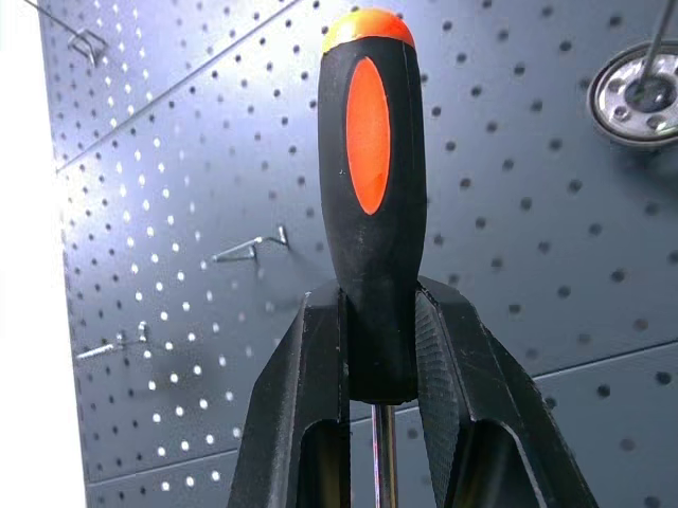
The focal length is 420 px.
The real-world distance between the screwdriver at 372,201 and pixel 171,152 is approximately 33.0 centimetres.
The vector from pixel 354,349 to pixel 121,430 has a length of 36.0 centimetres.
The estimated depth of the screwdriver at 372,201 from the camera is 8.6 centimetres.
Seen from the camera, pixel 121,430 lies at a depth of 36.4 centimetres.
Measured from the camera, pixel 139,132 sits behind pixel 630,131 by 19.0 centimetres.
Judging by eye, pixel 354,349 is 9.1 centimetres from the camera.
Along the optical axis, pixel 171,152 is offset behind pixel 515,92 by 12.5 centimetres.
Looking through the camera, pixel 157,465 is about 34.2 centimetres away.
